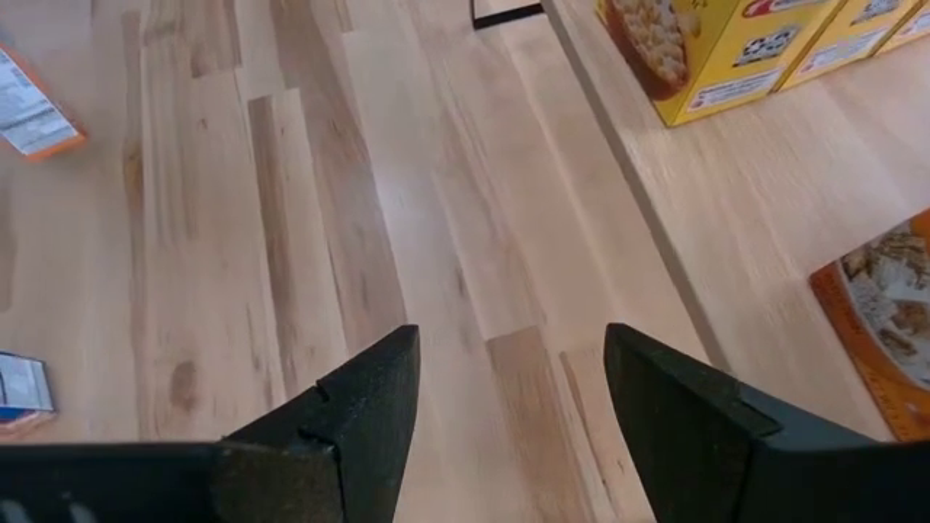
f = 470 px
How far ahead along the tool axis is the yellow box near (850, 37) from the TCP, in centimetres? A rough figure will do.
10 centimetres
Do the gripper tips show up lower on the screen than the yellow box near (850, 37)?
yes
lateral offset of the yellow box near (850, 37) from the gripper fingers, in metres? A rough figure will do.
right: 0.13 metres
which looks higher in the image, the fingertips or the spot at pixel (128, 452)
the fingertips
